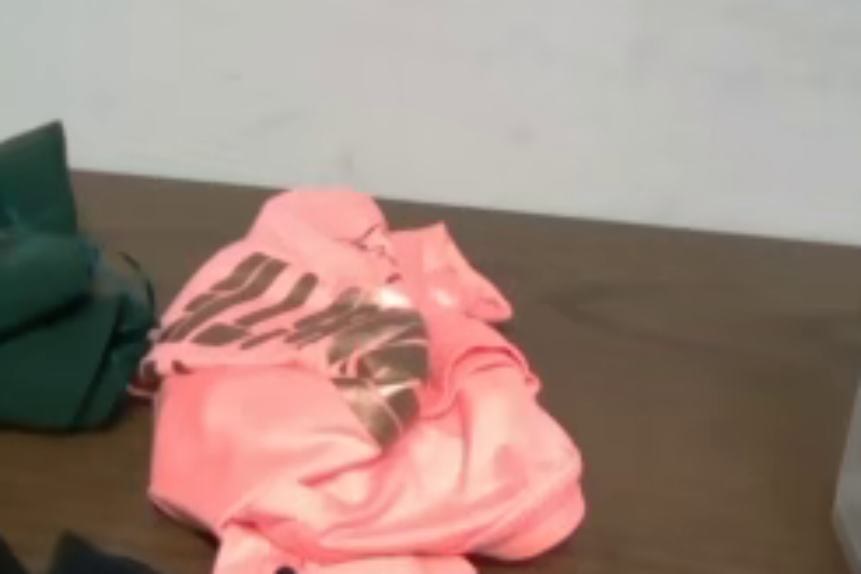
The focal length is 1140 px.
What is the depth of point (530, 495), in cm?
35.1
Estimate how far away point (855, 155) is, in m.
0.584
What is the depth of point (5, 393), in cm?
39.5
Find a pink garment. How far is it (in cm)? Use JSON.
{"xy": [365, 449], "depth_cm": 34.3}
